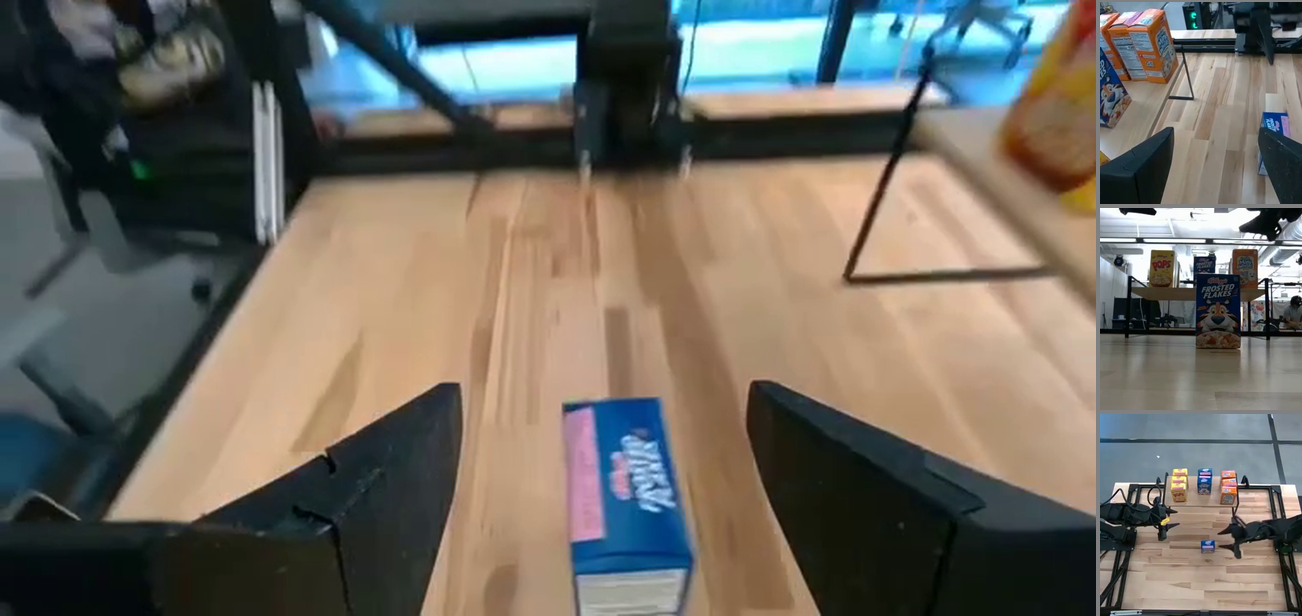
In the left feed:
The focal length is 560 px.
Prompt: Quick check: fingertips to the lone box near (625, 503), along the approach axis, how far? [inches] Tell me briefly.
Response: Something like 2.6 in.

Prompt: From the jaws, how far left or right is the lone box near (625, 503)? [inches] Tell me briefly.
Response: 0.5 in right.

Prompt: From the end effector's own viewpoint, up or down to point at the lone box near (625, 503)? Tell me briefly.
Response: Direction: down.

